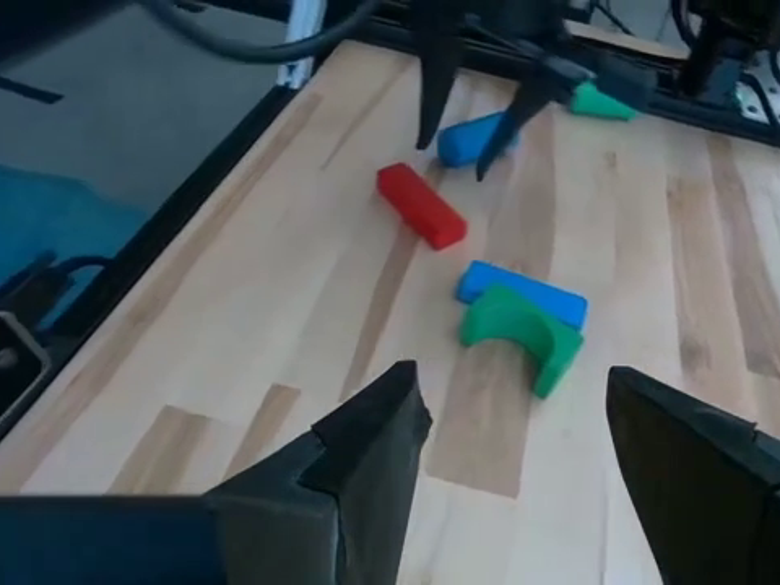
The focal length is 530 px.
Prompt: In OpenGL-style texture coordinates with v = 0 at the bottom of the image, which has the smaller v, the red block near <433, 218> or the blue block near <563, 306>?
Response: the blue block

Prompt: A person stands across from the camera looking straight at it. To that person, is the red block near <433, 218> on the left or right side of the blue block near <563, 306>?
Response: right

Prompt: In a mirror-image copy of this photo, is the blue block near <563, 306> to the right or left of the red block near <433, 218>?
Response: left

Prompt: Which is nearer to bumping into the top border of the picture: the red block near <433, 218> or the blue block near <563, 306>?
Response: the red block

